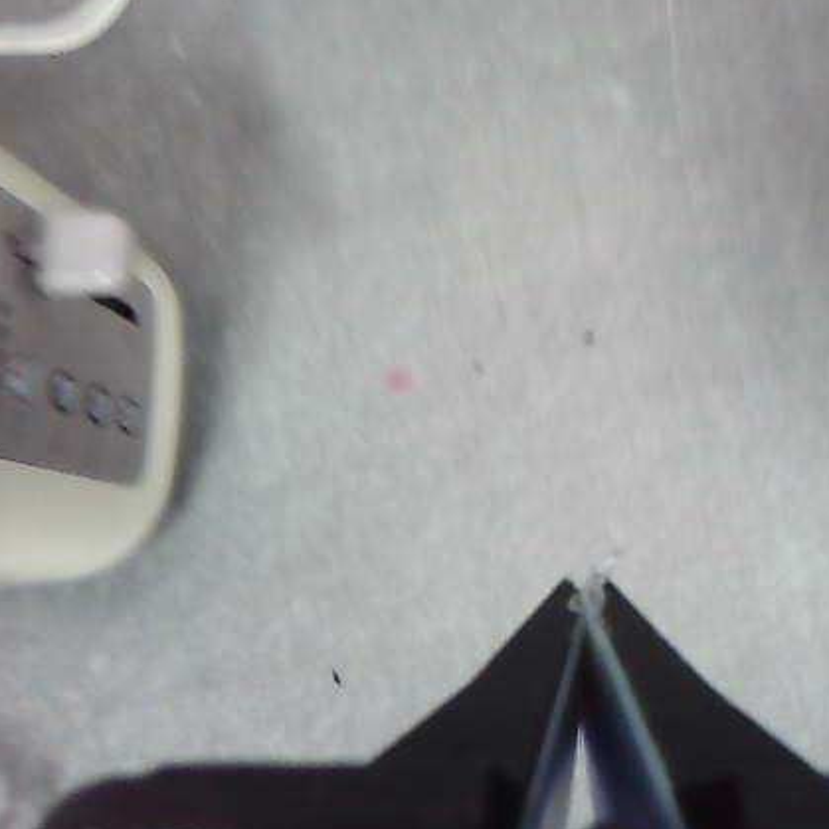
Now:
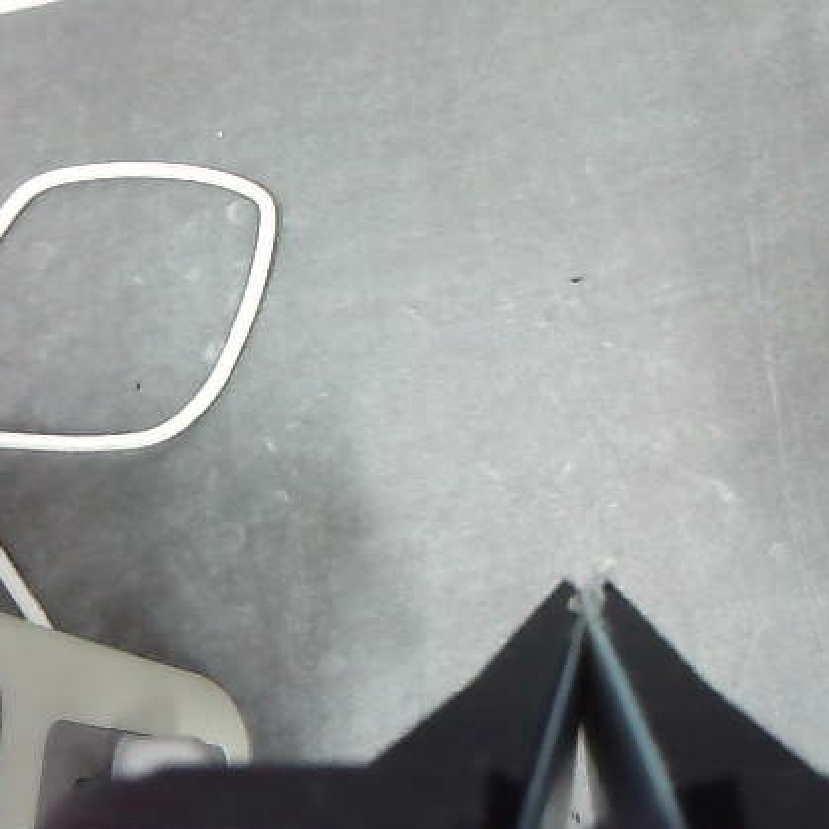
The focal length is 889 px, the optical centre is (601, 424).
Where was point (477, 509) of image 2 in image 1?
[385, 109]
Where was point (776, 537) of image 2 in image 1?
[667, 136]
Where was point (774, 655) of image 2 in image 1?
[659, 239]
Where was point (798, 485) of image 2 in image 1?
[691, 89]
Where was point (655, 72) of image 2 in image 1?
out of view
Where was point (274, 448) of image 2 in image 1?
[181, 48]
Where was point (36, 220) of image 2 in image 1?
out of view
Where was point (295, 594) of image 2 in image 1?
[213, 184]
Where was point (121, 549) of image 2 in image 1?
[40, 143]
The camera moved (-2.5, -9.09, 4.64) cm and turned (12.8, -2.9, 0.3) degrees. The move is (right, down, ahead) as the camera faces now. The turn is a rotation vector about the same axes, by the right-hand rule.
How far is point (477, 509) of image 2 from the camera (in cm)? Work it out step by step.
In image 1: (385, 109)
Lens distortion: small
Corrected for the turn = (385, 109) rotated by (-12.8, 2.9, -0.3) degrees = (441, 322)
Parallax in y = 322 - 509 = -187 px
Pixels from centre = 322 - 424 = -102 px
Depth = (focal length * move down - pixels from centre * move ahead) / parallax = (889 * (-9.09) - (-102) * 4.64) / (-187) = (-8081.01 - (-473.28)) / (-187) = -7607.73 / (-187) = 40.7 cm
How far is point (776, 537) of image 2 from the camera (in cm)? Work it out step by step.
In image 1: (667, 136)
Lens distortion: small
Corrected for the turn = (667, 136) rotated by (-12.8, 2.9, -0.3) degrees = (708, 343)
Parallax in y = 343 - 537 = -194 px
Pixels from centre = 343 - 424 = -81 px
Depth = (focal length * move down - pixels from centre * move ahead) / parallax = (889 * (-9.09) - (-81) * 4.64) / (-194) = (-8081.01 - (-375.84)) / (-194) = -7705.17 / (-194) = 39.7 cm
